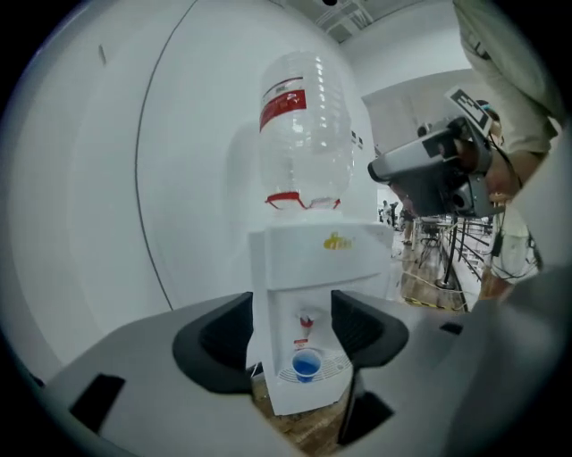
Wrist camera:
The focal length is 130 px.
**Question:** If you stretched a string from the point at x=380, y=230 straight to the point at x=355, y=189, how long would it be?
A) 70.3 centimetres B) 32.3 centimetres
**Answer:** A) 70.3 centimetres

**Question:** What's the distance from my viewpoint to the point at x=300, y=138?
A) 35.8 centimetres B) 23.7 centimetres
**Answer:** B) 23.7 centimetres

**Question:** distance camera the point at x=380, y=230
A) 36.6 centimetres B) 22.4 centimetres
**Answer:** B) 22.4 centimetres

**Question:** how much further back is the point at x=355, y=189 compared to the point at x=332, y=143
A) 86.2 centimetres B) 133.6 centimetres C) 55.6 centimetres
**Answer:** C) 55.6 centimetres

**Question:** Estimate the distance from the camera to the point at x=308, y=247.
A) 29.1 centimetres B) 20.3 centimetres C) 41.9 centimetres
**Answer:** B) 20.3 centimetres

